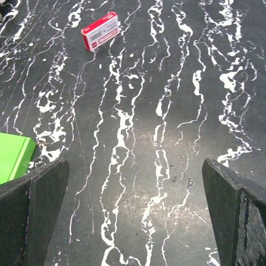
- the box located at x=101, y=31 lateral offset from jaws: Left: 6.7 cm
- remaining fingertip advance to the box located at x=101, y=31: 32.6 cm
